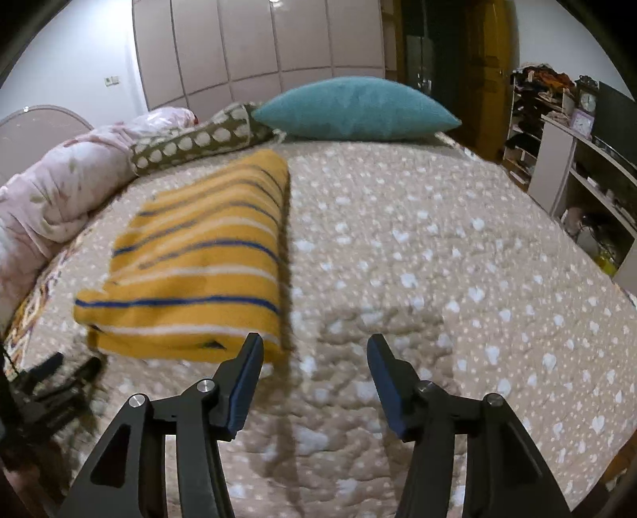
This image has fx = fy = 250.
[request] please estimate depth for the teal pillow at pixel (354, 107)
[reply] Approx. 39.6 centimeters.
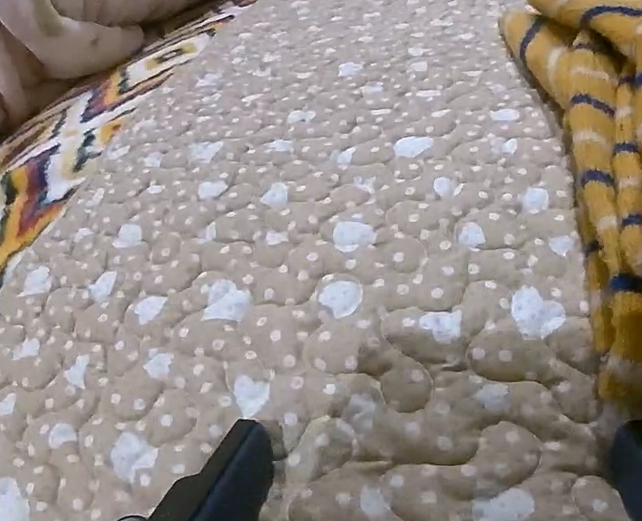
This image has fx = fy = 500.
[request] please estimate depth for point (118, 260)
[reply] Approx. 18.2 centimeters.
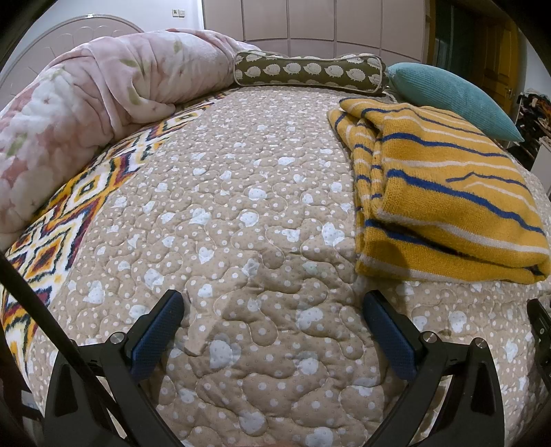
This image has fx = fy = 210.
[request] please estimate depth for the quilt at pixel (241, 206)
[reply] Approx. 15.4 centimeters.
